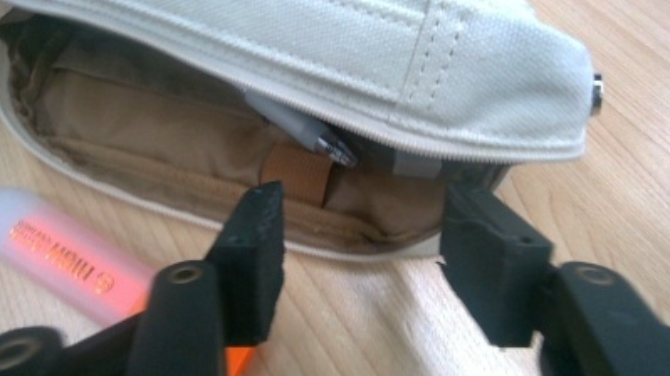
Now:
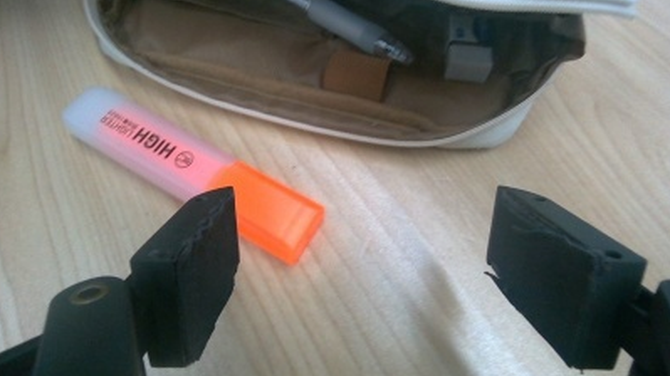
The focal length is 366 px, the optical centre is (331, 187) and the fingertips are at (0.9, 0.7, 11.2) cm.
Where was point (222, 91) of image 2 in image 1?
[151, 188]
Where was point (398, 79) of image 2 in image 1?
[343, 176]
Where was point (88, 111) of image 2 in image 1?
out of view
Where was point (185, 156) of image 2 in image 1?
[104, 279]
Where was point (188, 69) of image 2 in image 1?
[114, 162]
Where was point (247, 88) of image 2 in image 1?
[179, 185]
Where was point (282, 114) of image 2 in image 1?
[217, 218]
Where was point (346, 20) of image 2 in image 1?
[286, 112]
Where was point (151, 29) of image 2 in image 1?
[75, 110]
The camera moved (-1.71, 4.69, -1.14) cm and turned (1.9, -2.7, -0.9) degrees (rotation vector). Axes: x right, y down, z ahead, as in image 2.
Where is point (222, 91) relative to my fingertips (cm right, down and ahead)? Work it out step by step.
In image 1: (151, 188)
Lens distortion: small
Corrected for the turn = (151, 188) rotated by (-1.9, 2.7, 0.9) degrees = (172, 197)
Shift in y = 197 - 91 = 106 px
Pixels from centre = 197 - 187 = 10 px
Depth = (focal length * move down - pixels from centre * move ahead) / shift = (366 * 4.69 - 10 * (-1.14)) / 106 = (1716.54 - (-11.4)) / 106 = 1727.94 / 106 = 16.3 cm
Right of the camera = (x - centre x) * depth / focal length = (222 - 331) * 16.3 / 366 = -4.9 cm
Down from the camera = (y - centre y) * depth / focal length = (91 - 187) * 16.3 / 366 = -4.3 cm
Offset = (right, down, depth) - fingertips = (-4.9, -4.3, 16.3) - (0.9, 0.7, 11.2) = (-5.8, -5.0, 5.1) cm
Between the fingers? no
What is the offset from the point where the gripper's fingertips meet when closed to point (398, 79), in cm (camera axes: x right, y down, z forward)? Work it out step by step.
In image 1: (343, 176)
Lens distortion: small
Corrected for the turn = (343, 176) rotated by (-1.9, 2.7, 0.9) degrees = (360, 188)
Shift in y = 188 - 79 = 109 px
Pixels from centre = 188 - 187 = 1 px
Depth = (focal length * move down - pixels from centre * move ahead) / shift = (366 * 4.69 - 1 * (-1.14)) / 109 = (1716.54 - (-1.14)) / 109 = 1717.68 / 109 = 15.8 cm
Right of the camera = (x - centre x) * depth / focal length = (398 - 331) * 15.8 / 366 = 2.9 cm
Down from the camera = (y - centre y) * depth / focal length = (79 - 187) * 15.8 / 366 = -4.7 cm
Offset = (right, down, depth) - fingertips = (2.9, -4.7, 15.8) - (0.9, 0.7, 11.2) = (2.0, -5.4, 4.6) cm
Between the fingers? no
